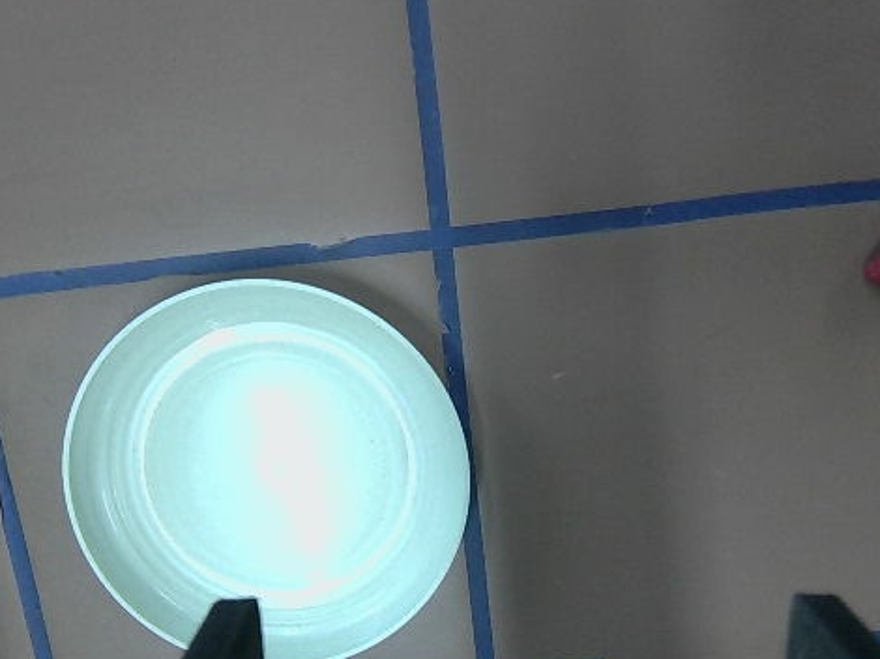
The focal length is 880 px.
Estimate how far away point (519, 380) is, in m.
0.439
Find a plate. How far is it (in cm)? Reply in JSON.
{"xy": [264, 448], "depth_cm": 44.1}
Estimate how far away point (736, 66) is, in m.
0.404
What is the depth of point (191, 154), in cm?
41.4
